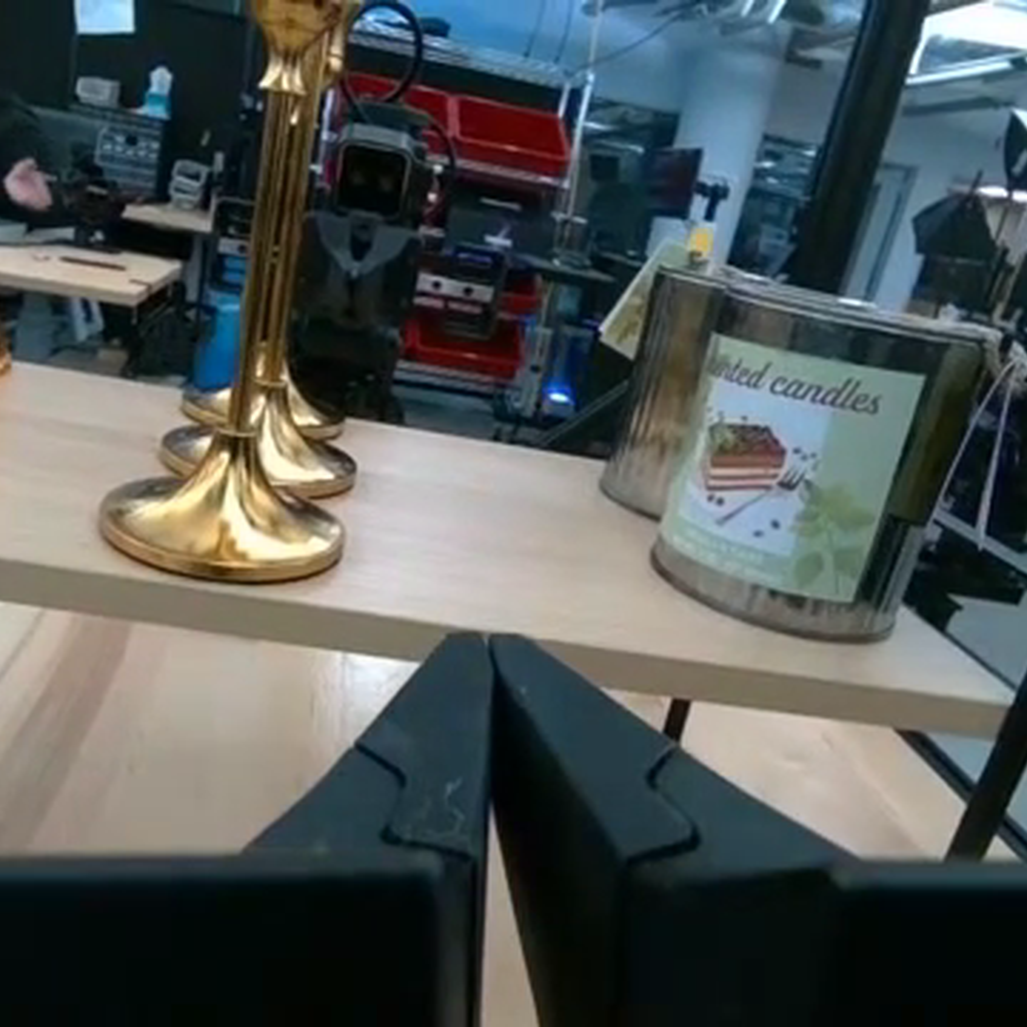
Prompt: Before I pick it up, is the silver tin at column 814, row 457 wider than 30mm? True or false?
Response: True.

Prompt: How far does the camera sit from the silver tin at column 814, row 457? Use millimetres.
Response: Approx. 251mm.

